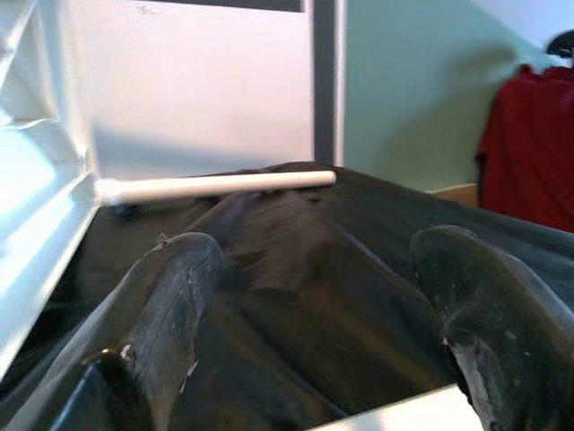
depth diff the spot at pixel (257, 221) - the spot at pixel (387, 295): 8 inches
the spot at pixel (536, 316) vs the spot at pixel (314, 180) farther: The spot at pixel (314, 180)
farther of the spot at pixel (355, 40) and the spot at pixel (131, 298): The spot at pixel (355, 40)
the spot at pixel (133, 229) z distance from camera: 18 inches
